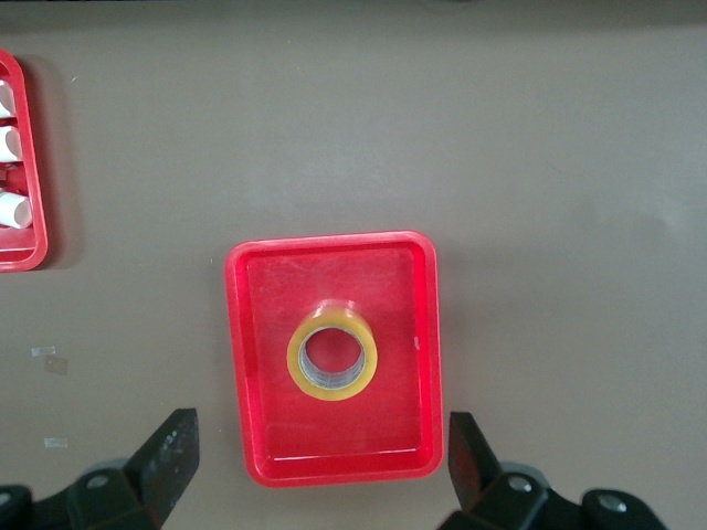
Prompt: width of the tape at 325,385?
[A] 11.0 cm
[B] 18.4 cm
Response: [A] 11.0 cm

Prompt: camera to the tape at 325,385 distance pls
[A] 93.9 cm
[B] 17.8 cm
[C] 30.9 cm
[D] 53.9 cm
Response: [D] 53.9 cm

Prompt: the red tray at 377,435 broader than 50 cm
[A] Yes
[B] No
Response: [B] No

